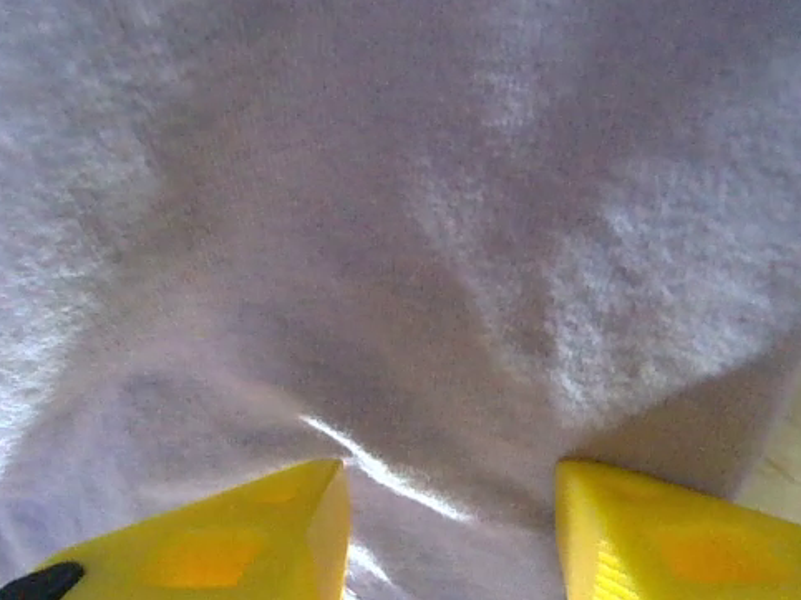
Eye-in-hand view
the cloth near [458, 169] up/down from approach axis (gripper frame) (cm; positive means down): -4.8
